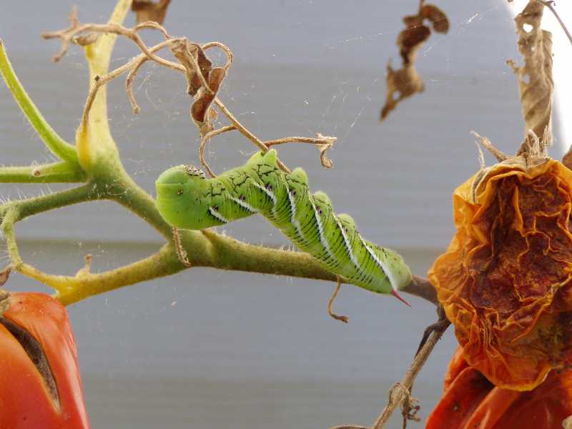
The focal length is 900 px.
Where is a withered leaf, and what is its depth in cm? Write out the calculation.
Position in the image: (196, 82)
Edges: (191, 43), (210, 130)
Size in the image = √((210 − 191)² + (130 − 43)²) = 89 px
Actual size ≈ 2.1 cm
Distance = focal length × actual size / size in the image = 900 × 2.1 / 89 = 21.2 cm
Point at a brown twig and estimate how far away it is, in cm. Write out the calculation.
Position in the image: (149, 55)
Edges: (44, 33), (329, 160)
Size in the image = √((329 − 44)² + (160 − 33)²) = 312 px
Actual size ≈ 7.4 cm
Distance = focal length × actual size / size in the image = 900 × 7.4 / 312 = 21.3 cm
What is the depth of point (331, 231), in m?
0.243
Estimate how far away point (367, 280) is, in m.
0.260
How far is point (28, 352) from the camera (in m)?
0.220
